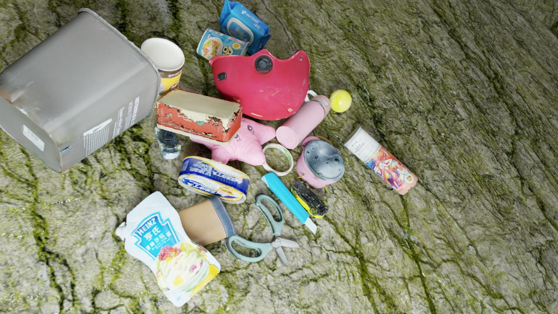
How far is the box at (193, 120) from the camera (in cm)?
83.6
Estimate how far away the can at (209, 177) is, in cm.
83.0
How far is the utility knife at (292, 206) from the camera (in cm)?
92.6
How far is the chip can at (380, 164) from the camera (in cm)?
110.6
